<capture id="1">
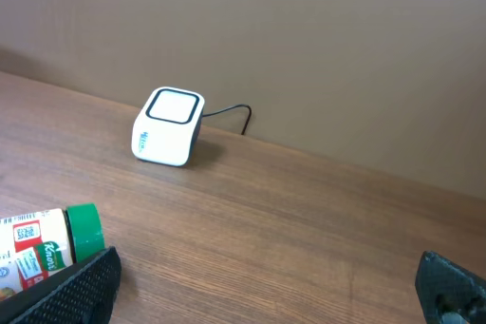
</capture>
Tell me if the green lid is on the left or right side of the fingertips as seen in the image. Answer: left
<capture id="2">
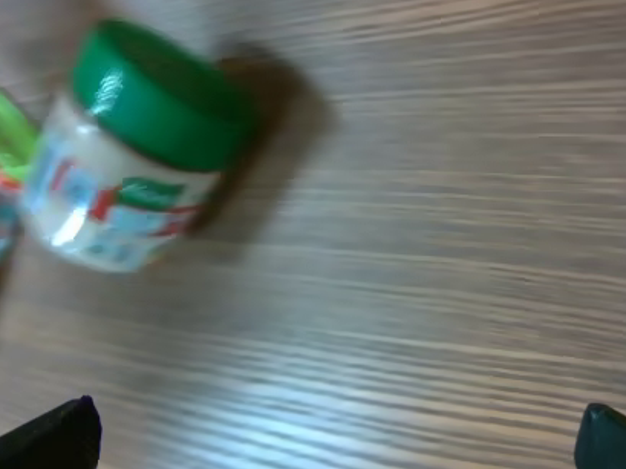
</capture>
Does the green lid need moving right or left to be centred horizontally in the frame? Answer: right
